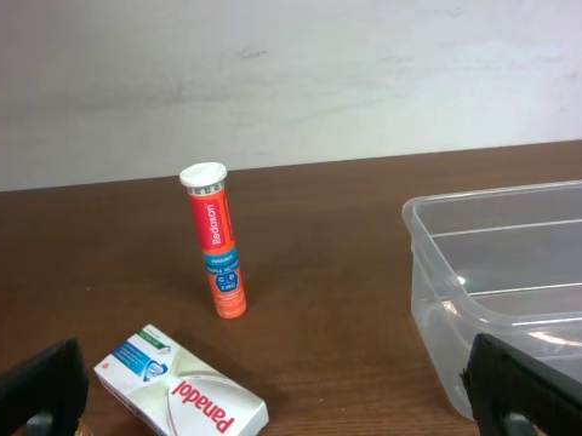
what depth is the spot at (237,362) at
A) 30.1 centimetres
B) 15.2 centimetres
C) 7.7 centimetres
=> A) 30.1 centimetres
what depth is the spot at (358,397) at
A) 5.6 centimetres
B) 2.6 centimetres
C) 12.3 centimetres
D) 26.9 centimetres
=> D) 26.9 centimetres
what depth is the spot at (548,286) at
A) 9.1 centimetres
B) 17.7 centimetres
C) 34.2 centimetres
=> C) 34.2 centimetres
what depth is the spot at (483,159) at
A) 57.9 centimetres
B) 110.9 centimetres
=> A) 57.9 centimetres
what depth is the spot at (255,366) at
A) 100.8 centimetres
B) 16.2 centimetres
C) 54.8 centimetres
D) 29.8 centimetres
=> D) 29.8 centimetres
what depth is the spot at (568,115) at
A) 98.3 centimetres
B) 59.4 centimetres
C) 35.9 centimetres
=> B) 59.4 centimetres
